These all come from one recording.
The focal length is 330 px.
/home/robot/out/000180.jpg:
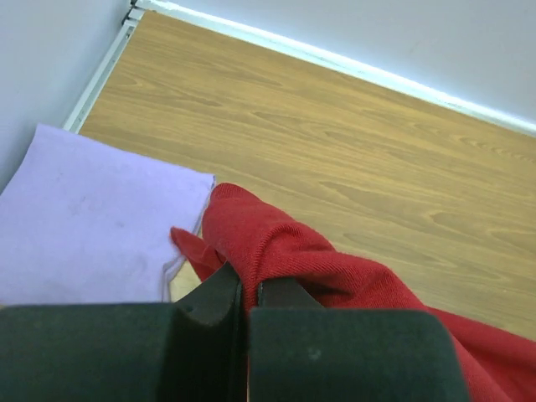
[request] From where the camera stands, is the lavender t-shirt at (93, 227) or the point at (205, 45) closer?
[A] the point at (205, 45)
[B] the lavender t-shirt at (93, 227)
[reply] B
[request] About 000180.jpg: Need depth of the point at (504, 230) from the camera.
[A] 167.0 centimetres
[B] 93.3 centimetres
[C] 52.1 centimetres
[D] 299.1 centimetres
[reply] C
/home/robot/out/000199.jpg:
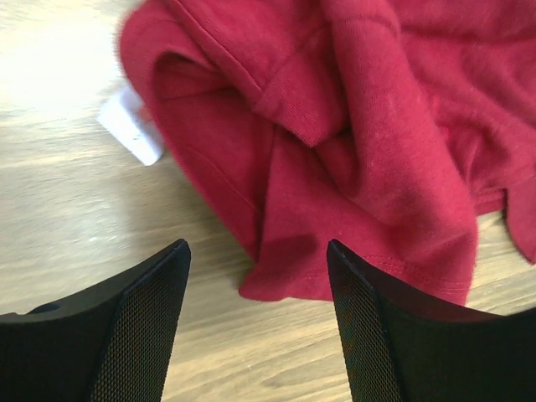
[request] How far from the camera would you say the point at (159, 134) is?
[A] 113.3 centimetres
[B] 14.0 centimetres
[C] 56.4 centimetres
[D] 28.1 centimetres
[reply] B
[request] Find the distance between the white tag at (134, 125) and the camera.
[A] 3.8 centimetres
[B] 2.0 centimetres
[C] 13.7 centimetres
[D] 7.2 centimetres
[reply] C
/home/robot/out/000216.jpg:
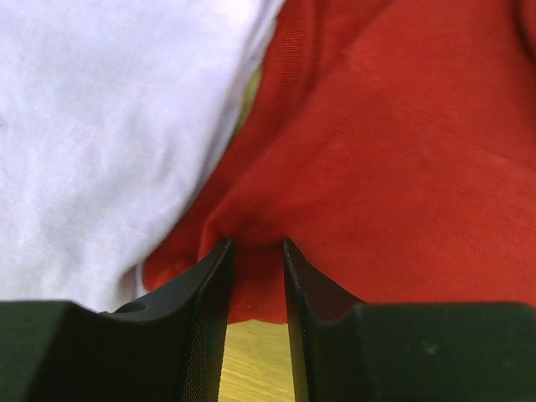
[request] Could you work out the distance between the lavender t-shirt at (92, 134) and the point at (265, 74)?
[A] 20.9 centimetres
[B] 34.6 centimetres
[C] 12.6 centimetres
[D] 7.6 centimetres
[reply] D
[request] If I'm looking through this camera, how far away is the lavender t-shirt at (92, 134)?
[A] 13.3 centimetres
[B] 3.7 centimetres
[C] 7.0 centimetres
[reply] A
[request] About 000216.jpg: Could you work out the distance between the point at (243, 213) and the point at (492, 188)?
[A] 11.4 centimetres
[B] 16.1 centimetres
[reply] A
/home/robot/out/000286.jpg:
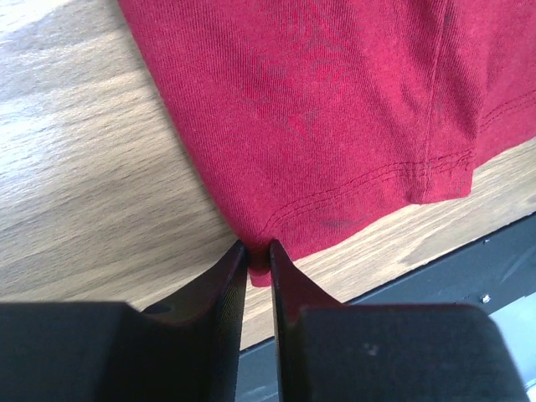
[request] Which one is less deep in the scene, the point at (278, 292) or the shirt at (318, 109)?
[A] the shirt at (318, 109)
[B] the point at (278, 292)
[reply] B
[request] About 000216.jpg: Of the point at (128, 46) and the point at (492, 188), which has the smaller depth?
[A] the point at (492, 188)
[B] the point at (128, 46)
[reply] B
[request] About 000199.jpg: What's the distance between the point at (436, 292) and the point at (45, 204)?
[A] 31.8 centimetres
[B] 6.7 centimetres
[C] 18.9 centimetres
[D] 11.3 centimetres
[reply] C
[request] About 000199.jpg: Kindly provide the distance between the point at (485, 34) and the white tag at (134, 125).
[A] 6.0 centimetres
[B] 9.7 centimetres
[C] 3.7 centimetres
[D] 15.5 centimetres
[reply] D
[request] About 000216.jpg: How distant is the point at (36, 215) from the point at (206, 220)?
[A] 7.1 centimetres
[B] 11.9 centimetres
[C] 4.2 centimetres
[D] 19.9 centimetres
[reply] A
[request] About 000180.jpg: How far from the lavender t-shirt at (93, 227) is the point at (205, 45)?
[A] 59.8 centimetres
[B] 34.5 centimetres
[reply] B
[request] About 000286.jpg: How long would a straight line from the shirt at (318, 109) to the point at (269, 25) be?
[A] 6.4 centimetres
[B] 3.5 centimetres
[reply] B
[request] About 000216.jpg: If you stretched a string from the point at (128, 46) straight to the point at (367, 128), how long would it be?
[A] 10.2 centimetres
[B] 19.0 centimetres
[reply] A
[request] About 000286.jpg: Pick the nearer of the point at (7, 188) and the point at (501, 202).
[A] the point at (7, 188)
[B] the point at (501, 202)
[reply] A
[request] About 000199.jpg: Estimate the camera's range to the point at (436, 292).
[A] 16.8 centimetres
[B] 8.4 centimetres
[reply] A
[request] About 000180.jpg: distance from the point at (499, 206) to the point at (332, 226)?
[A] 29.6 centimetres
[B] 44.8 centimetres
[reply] A
